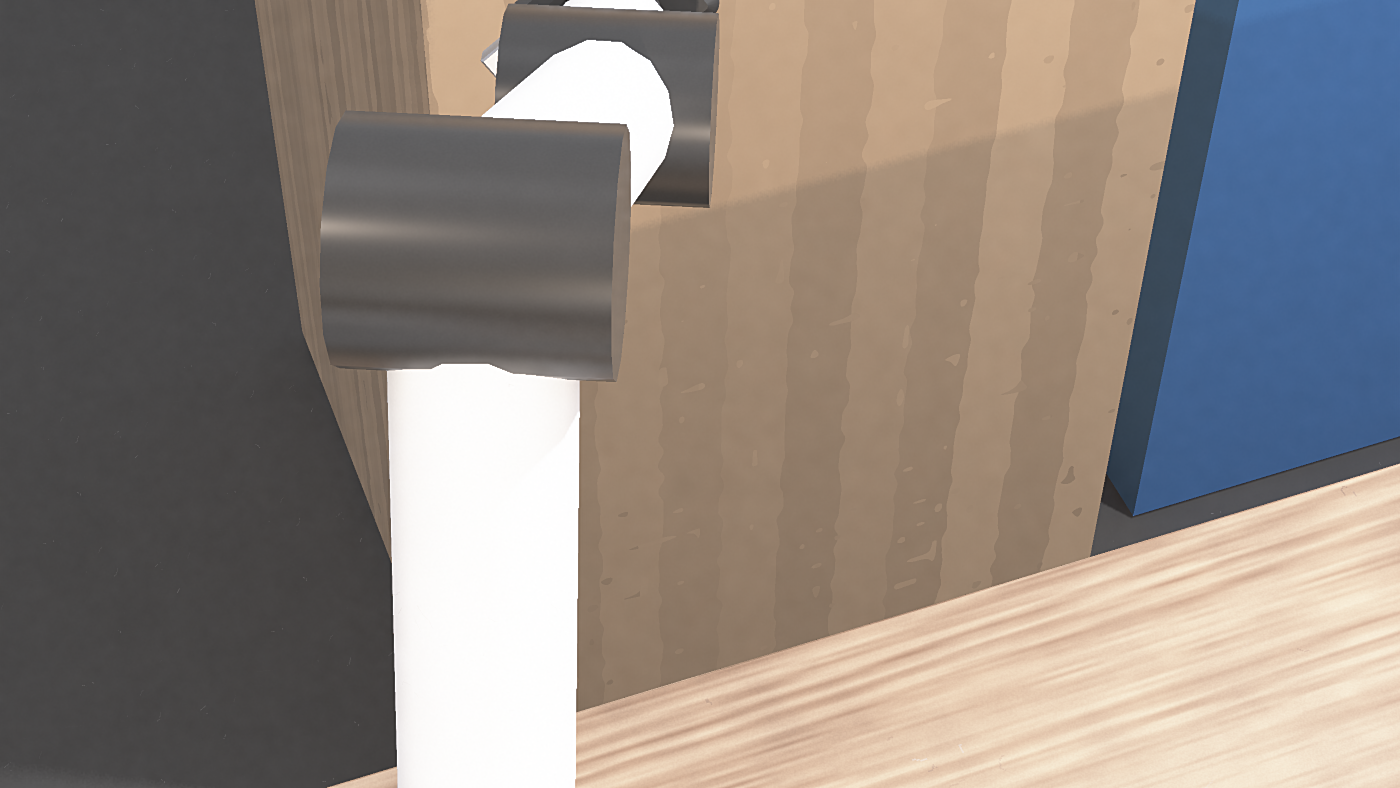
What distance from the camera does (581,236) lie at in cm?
70.5

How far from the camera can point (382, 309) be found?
71.3cm

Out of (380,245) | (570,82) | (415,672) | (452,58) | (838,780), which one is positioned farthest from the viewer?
(452,58)

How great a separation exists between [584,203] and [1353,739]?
49.9cm

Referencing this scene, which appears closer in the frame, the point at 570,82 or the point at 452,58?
the point at 570,82

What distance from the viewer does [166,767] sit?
2.120m

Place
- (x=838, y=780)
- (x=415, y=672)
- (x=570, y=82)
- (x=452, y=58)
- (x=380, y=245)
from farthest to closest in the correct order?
(x=452, y=58)
(x=838, y=780)
(x=570, y=82)
(x=415, y=672)
(x=380, y=245)

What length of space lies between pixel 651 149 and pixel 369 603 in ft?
4.543

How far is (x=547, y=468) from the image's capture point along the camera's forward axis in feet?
2.469

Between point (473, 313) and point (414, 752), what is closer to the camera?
point (473, 313)

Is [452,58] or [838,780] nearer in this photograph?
[838,780]

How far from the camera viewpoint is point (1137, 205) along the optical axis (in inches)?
72.46

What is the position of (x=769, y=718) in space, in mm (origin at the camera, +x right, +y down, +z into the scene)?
(28, 130, 1070)

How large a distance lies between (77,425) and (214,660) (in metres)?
0.298

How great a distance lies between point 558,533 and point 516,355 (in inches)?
2.64

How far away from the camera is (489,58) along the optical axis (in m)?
1.154

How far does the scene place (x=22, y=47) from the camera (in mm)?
2704

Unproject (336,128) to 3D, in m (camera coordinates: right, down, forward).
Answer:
(-0.098, -0.072, 0.722)

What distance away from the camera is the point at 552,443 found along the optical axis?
75.0cm

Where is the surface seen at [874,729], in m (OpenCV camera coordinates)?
(0.070, 0.134, 1.067)

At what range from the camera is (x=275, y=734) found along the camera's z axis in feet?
7.030

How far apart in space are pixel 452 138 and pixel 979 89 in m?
1.017

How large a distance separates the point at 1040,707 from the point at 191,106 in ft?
5.731
